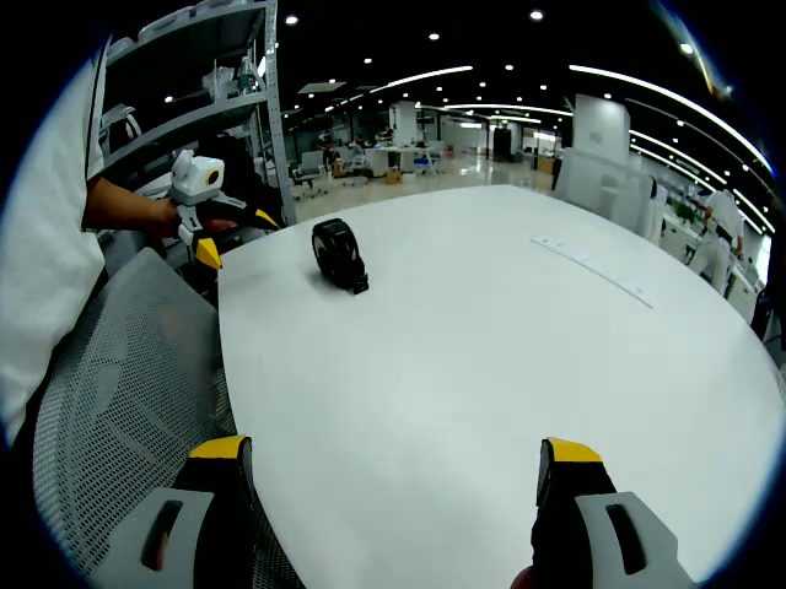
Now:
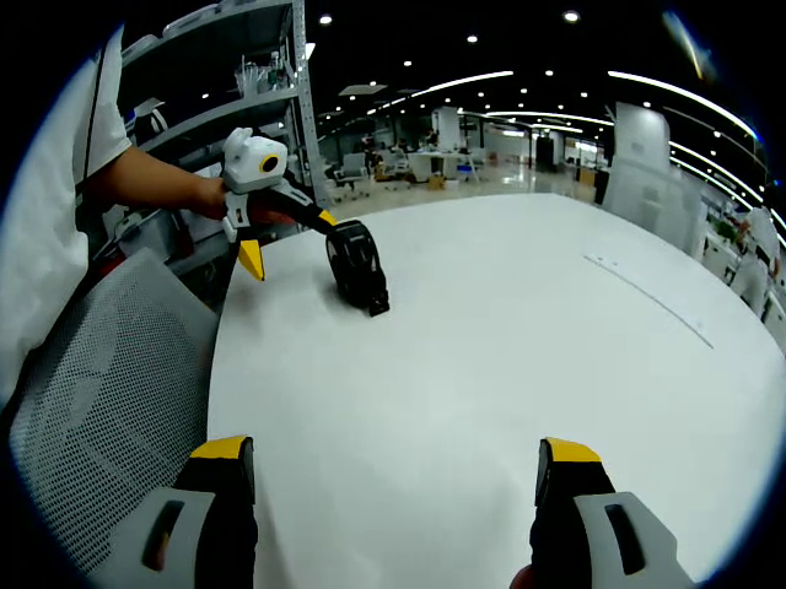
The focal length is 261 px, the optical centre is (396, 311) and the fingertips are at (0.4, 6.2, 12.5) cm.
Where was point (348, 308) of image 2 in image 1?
[334, 290]
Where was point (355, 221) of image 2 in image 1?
[336, 219]
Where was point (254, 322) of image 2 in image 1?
[251, 310]
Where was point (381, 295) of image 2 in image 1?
[361, 277]
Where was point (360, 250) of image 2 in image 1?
[344, 243]
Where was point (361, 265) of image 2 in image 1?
[345, 254]
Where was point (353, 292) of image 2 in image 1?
[338, 276]
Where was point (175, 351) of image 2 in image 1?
[183, 337]
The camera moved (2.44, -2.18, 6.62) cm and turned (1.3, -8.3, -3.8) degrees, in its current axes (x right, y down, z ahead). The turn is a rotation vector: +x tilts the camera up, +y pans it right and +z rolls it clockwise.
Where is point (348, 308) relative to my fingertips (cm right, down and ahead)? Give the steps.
In image 1: (334, 290)
Lens distortion: small
Corrected for the turn = (334, 290) rotated by (-1.3, 8.3, 3.8) degrees = (374, 294)
Disparity in x = 374 - 348 = 26 px
Pixels from centre = 374 - 396 = -22 px
Depth = (focal length × move right - pixels from centre × move ahead) / disparity = (261 × 2.44 - (-22) × 6.62) / 26 = (636.84 - (-145.64)) / 26 = 782.48 / 26 = 30.1 cm
Right of the camera = (x - centre x) × depth / focal length = (348 - 396) × 30.1 / 261 = -5.5 cm
Down from the camera = (y - centre y) × depth / focal length = (308 - 311) × 30.1 / 261 = -0.3 cm
From the fingertips = (right, down, depth) - fingertips = (-5.5, -0.3, 30.1) - (0.4, 6.2, 12.5) = (-5.9, -6.5, 17.6) cm
If I closed now, would that point be between the fingertips? no
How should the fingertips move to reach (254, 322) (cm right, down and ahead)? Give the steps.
In image 1: (251, 310)
Lens distortion: large, but it has little effect on this depth
Corrected for the turn = (251, 310) rotated by (-1.3, 8.3, 3.8) degrees = (297, 308)
Disparity in x = 297 - 254 = 43 px
Pixels from centre = 297 - 396 = -99 px
Depth = (focal length × move right - pixels from centre × move ahead) / disparity = (261 × 2.44 - (-99) × 6.62) / 43 = (636.84 - (-655.38)) / 43 = 1292.22 / 43 = 30.1 cm
Right of the camera ≈ -18.3 cm
Down from the camera ≈ 1.3 cm
From the fingertips = (right, down, depth) - fingertips = (-18.3, 1.3, 30.1) - (0.4, 6.2, 12.5) = (-18.7, -4.9, 17.6) cm
If I closed now, would that point be between the fingertips? no
